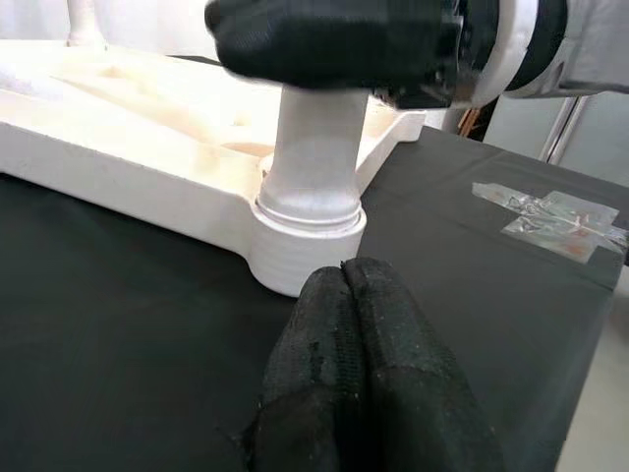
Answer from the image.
Is the surface at (x=25, y=441) less than 20 cm out from the lens?
A) No
B) Yes
B)
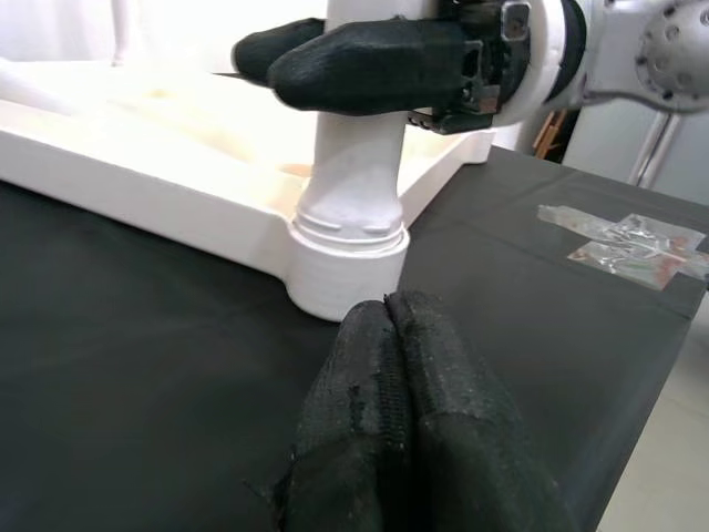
Is the surface at (x=341, y=265) less than 9 cm out from the lens?
A) Yes
B) No
B)
